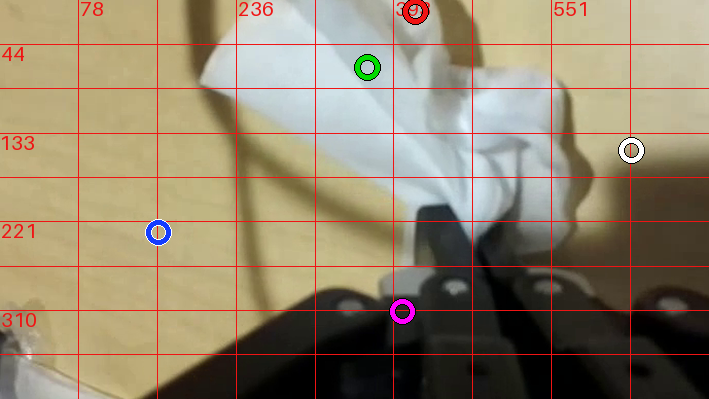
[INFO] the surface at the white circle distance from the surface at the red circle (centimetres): 5.3
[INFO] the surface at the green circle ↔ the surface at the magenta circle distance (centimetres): 5.2
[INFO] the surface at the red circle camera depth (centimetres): 15.8
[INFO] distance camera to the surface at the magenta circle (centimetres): 13.0
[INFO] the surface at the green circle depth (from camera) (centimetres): 15.4
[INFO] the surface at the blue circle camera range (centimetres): 23.5
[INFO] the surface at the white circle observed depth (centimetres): 15.9
